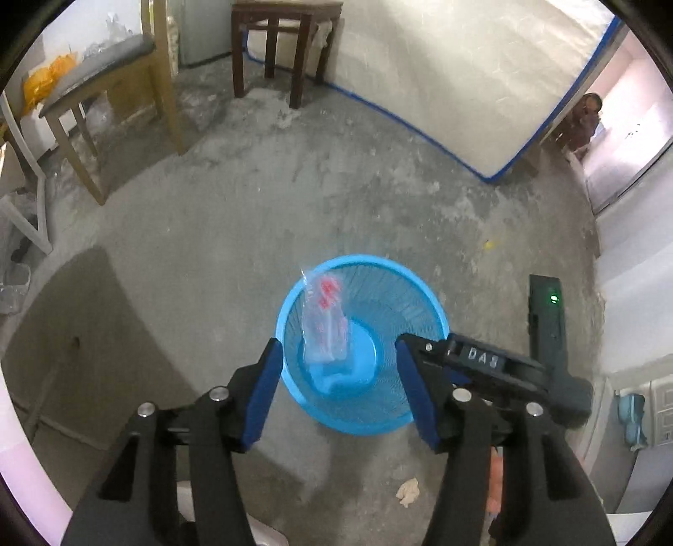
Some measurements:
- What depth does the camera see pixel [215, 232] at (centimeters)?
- Approx. 56.8 centimetres.
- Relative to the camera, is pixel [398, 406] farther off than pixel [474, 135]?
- Nope.
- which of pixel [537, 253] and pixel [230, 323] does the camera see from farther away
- Pixel [537, 253].
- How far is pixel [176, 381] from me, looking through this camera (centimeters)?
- Approx. 42.8 centimetres.
